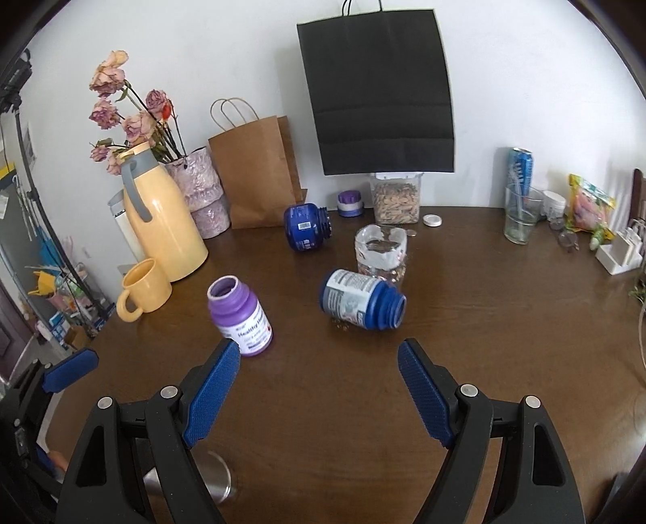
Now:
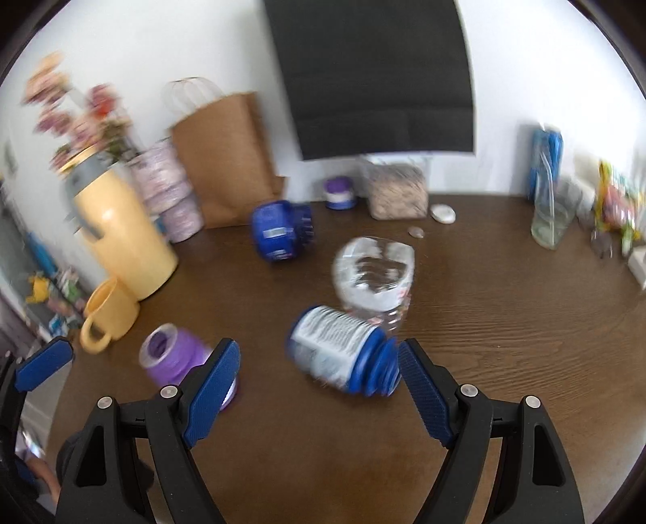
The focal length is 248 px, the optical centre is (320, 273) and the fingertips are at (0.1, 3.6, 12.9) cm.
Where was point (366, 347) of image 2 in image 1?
[376, 289]
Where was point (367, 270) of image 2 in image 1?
[374, 247]
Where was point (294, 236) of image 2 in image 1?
[317, 231]
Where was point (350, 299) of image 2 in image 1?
[363, 261]
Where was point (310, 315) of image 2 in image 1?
[335, 273]
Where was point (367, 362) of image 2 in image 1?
[378, 300]
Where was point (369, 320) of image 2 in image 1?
[377, 276]
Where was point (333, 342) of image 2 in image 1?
[355, 286]
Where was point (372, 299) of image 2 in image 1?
[379, 258]
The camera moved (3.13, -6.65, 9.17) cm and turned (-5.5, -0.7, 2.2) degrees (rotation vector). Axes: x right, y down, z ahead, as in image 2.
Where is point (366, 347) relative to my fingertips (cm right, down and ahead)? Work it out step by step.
Match in image 1: (376, 289)
Lens distortion: small
With the camera's turn undone = (376, 289) rotated by (5.5, 0.7, -2.2) degrees = (379, 263)
Disparity in y = 263 − 347 = -84 px
Pixels from centre = 263 − 273 = -10 px
Depth = (focal length × move down − pixels from centre × move ahead) / disparity = (248 × (-6.65) − (-10) × 9.17) / (-84) = (-1649.2 − (-91.7)) / (-84) = -1557.5 / (-84) = 18.5 cm
Right of the camera ≈ 3.6 cm
Down from the camera ≈ 5.8 cm
From the fingertips = (right, down, depth) − fingertips = (3.6, 5.8, 18.5) − (0.1, 3.6, 12.9) = (3.5, 2.2, 5.6) cm
Is that point where the fingertips would close? no
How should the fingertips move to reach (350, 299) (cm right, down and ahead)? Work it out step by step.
Match in image 1: (363, 261)
Lens distortion: small
With the camera's turn undone = (363, 261) rotated by (5.5, 0.7, -2.2) degrees = (366, 235)
Disparity in y = 235 − 299 = -64 px
Pixels from centre = 235 − 273 = -38 px
Depth = (focal length × move down − pixels from centre × move ahead) / disparity = (248 × (-6.65) − (-38) × 9.17) / (-64) = (-1649.2 − (-348.46)) / (-64) = -1300.74 / (-64) = 20.3 cm
Right of the camera = (x − centre x) × depth / focal length = (350 − 320) × 20.3 / 248 = 2.5 cm
Down from the camera = (y − centre y) × depth / focal length = (299 − 273) × 20.3 / 248 = 2.1 cm
From the fingertips = (right, down, depth) − fingertips = (2.5, 2.1, 20.3) − (0.1, 3.6, 12.9) = (2.4, -1.5, 7.4) cm
Is that point where the fingertips would close? no
